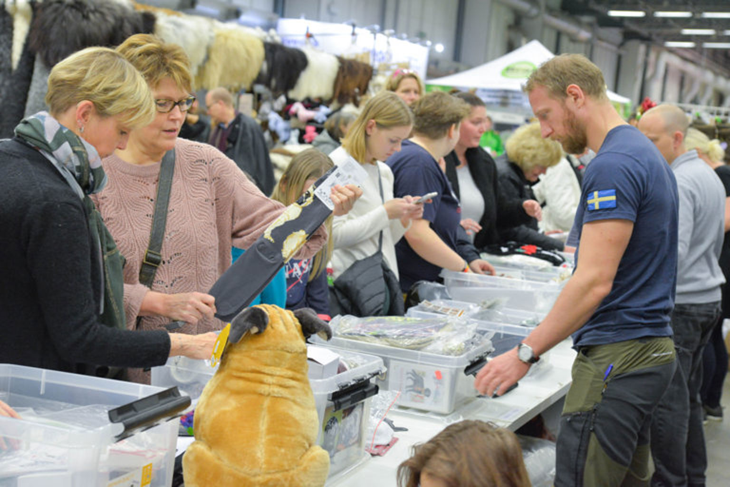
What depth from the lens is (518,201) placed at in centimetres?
393

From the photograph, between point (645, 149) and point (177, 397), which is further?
point (645, 149)

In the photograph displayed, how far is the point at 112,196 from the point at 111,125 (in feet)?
1.17

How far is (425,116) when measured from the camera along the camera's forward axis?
3031 mm

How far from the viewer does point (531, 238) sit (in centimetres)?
396

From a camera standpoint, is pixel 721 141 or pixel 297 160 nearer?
pixel 297 160

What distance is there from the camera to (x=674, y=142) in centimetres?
325

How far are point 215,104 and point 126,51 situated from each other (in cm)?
339

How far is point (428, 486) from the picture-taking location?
3.67 ft

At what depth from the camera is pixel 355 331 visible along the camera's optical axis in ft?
6.98

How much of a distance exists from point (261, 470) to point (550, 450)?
4.92 ft

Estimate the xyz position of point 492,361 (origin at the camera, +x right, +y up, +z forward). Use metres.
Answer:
(0.31, -0.29, 1.84)

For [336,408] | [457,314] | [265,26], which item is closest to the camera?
[336,408]

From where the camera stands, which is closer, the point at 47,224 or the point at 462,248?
the point at 47,224

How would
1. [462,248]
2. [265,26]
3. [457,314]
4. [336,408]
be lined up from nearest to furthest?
[336,408]
[457,314]
[462,248]
[265,26]

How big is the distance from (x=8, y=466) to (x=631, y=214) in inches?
53.3

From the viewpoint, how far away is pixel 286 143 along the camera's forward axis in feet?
19.9

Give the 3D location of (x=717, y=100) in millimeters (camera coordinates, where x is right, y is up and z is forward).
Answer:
(12136, 4918, 25953)

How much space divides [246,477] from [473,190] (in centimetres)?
262

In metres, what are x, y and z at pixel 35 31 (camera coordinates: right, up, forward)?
(-1.68, 1.08, 3.85)

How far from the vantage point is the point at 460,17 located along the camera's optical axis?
1312 centimetres

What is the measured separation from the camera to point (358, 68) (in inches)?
251

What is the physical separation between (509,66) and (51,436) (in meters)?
7.29
